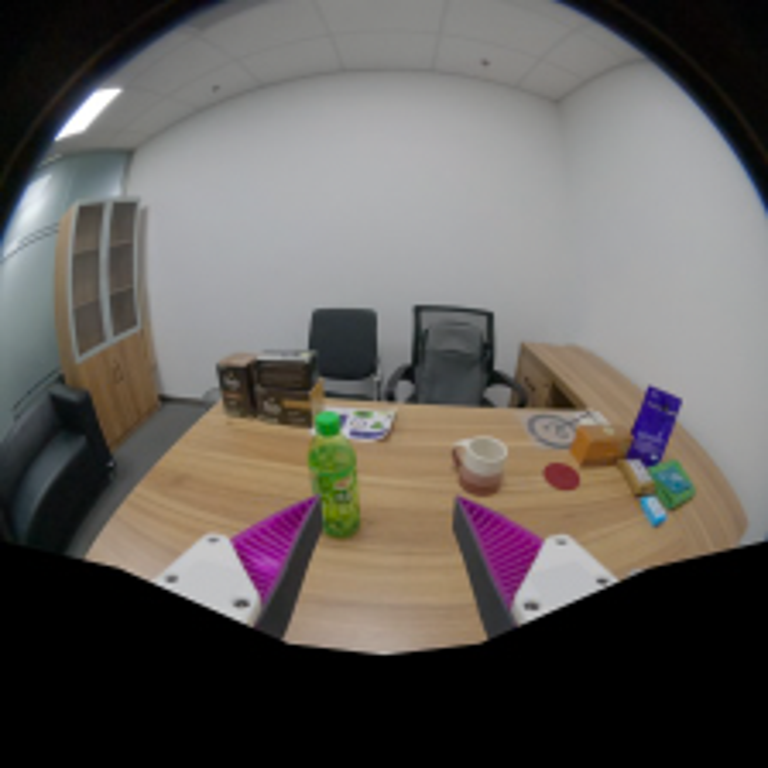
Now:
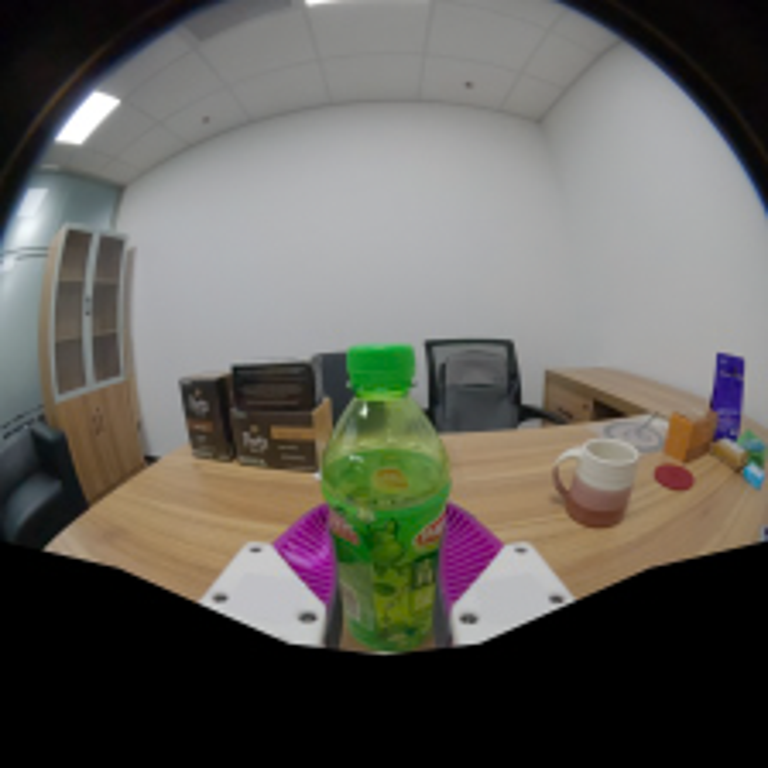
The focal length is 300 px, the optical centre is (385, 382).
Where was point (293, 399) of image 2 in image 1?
[297, 383]
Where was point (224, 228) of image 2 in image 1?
[235, 188]
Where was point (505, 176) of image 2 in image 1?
[512, 153]
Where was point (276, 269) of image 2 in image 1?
[284, 227]
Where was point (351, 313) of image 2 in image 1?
[352, 271]
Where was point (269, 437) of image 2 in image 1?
[281, 405]
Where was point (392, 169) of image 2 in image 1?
[399, 138]
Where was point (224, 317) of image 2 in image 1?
[236, 270]
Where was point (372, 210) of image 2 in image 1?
[377, 177]
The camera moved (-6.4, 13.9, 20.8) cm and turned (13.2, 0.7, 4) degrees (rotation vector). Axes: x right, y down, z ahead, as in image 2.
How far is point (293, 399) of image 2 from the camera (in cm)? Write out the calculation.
In image 1: (297, 383)
Lens distortion: small
Without the rotation = (297, 383) rotated by (-13.2, -0.7, -4) degrees = (293, 460)
Parallax in y = 460 - 399 = 61 px
Pixels from centre = 460 - 382 = 78 px
Depth = (focal length · move down - pixels from centre · move ahead) / parallax = (300 · 13.9 - 78 · 20.8) / 61 = (4170 - 1622.4) / 61 = 2547.6 / 61 = 41.8 cm
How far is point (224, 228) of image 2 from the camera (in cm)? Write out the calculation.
In image 1: (235, 188)
Lens distortion: too large to triangulate
Depth by eye ≈ 155.6 cm
